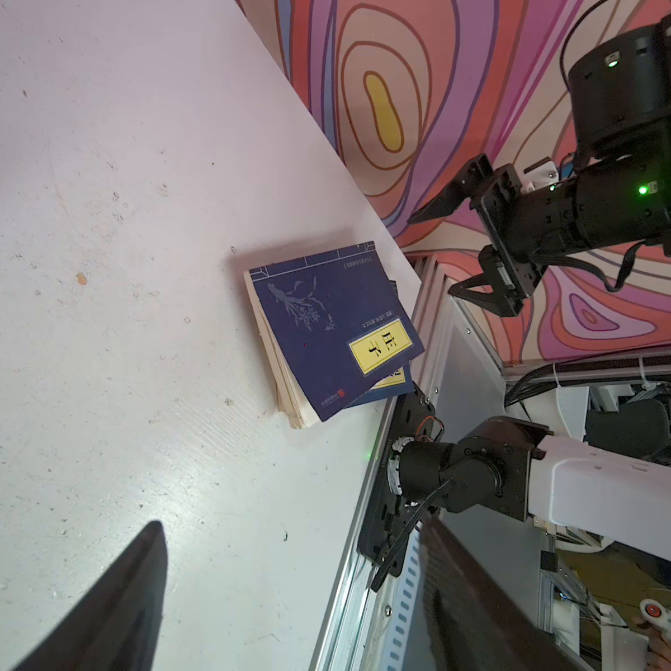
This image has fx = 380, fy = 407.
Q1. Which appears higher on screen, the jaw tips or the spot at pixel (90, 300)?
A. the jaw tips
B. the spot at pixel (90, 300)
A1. B

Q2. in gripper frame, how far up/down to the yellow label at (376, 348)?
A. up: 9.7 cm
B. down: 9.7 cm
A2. B

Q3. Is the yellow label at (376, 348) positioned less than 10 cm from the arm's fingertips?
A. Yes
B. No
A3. B

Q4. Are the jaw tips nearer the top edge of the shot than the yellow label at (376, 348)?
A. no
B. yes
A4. A

